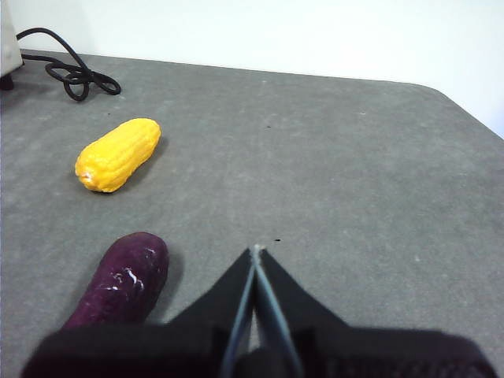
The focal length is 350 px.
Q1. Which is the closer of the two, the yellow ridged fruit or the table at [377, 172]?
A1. yellow ridged fruit

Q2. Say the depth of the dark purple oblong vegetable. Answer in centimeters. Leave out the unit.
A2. 21.0

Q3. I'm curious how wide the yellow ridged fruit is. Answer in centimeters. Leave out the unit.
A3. 4.4

